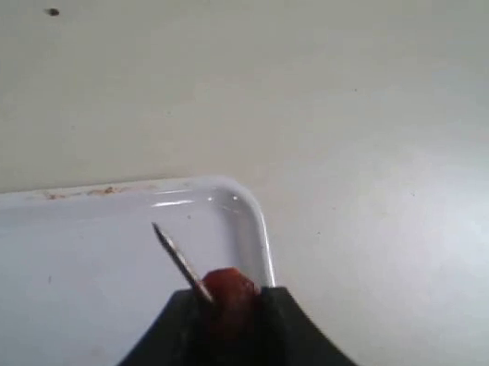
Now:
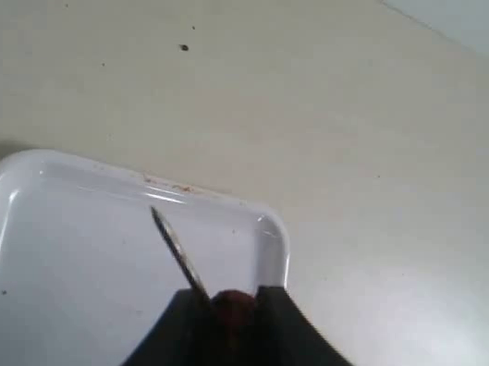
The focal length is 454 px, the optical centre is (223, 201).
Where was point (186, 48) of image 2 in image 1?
[56, 12]
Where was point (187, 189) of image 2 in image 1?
[108, 190]
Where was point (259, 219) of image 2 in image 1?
[214, 194]
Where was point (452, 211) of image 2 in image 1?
[453, 101]
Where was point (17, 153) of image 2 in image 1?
out of view
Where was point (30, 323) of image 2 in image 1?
out of view
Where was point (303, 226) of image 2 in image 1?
[273, 182]
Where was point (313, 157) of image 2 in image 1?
[264, 95]
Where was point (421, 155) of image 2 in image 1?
[399, 48]
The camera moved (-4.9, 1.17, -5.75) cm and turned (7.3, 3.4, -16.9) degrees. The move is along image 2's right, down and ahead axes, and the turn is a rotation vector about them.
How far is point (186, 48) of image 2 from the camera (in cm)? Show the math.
Match in image 1: (56, 12)
Lens distortion: small
With the camera's turn undone = (56, 12) rotated by (-7.3, -3.4, 16.9) degrees = (87, 31)
Shift in x = 87 - 186 = -99 px
Pixels from centre = 87 - 223 = -136 px
Depth = (focal length * move right - pixels from centre * move ahead) / shift = (454 * (-4.9) - (-136) * (-5.75)) / (-99) = (-2224.6 - 782) / (-99) = -3006.6 / (-99) = 30.4 cm
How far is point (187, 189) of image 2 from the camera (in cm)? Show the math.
Match in image 1: (108, 190)
Lens distortion: small
With the camera's turn undone = (108, 190) rotated by (-7.3, -3.4, 16.9) degrees = (79, 210)
Shift in x = 79 - 187 = -108 px
Pixels from centre = 79 - 223 = -144 px
Depth = (focal length * move right - pixels from centre * move ahead) / shift = (454 * (-4.9) - (-144) * (-5.75)) / (-108) = (-2224.6 - 828) / (-108) = -3052.6 / (-108) = 28.3 cm
